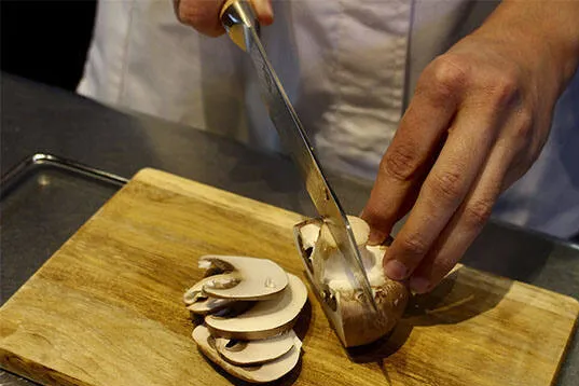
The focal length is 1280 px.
Length of the mushroom near (344, 284) (longest side)? Answer in centimeters. Leave out the unit.
6.7
Width across the stack of mushroom slices near (247, 316), please. Answer in centimeters. Leave out the unit.
6.6
Measure the mushroom near (344, 284) to the stack of mushroom slices near (247, 316), straight line. Answer in centimeters. Leave out the unit.
5.0
